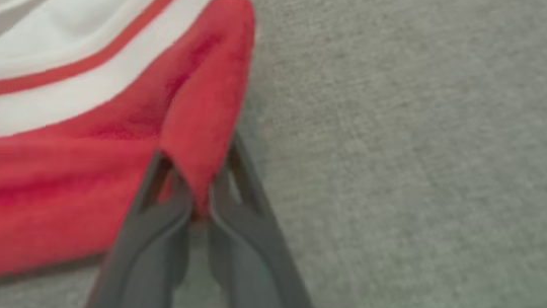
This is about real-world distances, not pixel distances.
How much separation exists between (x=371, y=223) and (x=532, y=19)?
7.0 cm

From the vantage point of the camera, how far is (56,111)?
10.6 centimetres

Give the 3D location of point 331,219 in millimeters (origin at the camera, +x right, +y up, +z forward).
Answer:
(12, -13, 107)

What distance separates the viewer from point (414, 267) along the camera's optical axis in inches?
3.96

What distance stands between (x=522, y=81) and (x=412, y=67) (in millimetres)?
24

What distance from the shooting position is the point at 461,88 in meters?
0.121

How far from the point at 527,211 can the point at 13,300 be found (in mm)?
108

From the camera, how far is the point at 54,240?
0.100 meters

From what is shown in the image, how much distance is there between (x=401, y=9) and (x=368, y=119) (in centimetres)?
3.8

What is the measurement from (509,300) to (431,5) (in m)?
0.077

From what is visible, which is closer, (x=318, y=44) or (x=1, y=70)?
(x=1, y=70)

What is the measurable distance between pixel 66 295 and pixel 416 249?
72 millimetres

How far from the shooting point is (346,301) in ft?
0.322

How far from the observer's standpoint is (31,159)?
0.104m

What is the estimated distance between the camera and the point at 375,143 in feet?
0.377

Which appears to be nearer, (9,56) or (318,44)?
(9,56)

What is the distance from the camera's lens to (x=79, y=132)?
0.105 m

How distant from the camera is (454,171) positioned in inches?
4.33

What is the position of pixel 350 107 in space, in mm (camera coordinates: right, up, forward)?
(18, 11, 120)

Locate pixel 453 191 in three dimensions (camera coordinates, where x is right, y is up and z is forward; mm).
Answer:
(36, -7, 108)
